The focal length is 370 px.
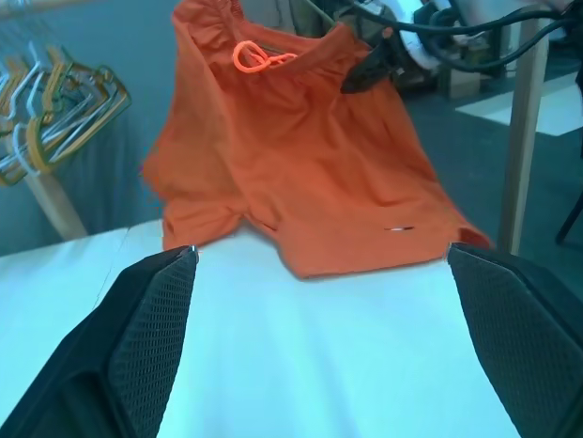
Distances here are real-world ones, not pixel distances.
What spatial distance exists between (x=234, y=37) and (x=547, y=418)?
1.461 ft

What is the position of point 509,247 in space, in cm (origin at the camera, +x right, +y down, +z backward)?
(44.7, 5.9, -75.1)

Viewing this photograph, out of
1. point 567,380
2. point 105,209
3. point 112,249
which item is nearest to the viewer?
point 567,380

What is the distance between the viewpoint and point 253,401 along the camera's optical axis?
26.8 cm

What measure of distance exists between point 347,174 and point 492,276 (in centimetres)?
38.8

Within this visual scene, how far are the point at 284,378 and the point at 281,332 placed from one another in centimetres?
4.8

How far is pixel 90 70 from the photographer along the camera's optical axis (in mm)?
552

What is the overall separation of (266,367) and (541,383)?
0.252 m

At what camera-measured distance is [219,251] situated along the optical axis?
45.2 cm

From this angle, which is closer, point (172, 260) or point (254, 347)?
point (172, 260)

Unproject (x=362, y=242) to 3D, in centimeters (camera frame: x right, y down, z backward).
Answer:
(7.6, 2.6, -39.6)

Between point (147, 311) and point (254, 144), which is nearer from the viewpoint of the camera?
point (147, 311)

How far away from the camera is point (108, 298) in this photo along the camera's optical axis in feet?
0.232

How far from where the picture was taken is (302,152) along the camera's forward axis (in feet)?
1.579

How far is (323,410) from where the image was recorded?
24.9 centimetres

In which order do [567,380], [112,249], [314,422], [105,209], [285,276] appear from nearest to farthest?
[567,380]
[314,422]
[285,276]
[112,249]
[105,209]

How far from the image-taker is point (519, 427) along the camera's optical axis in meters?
0.073

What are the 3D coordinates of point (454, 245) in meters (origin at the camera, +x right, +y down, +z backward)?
(0.045, 0.007, -0.102)

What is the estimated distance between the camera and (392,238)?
392 millimetres

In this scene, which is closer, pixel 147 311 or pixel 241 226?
pixel 147 311

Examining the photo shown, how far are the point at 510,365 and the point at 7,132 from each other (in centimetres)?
49.9

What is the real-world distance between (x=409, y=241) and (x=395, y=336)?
124 millimetres

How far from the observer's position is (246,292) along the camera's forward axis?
0.378 m
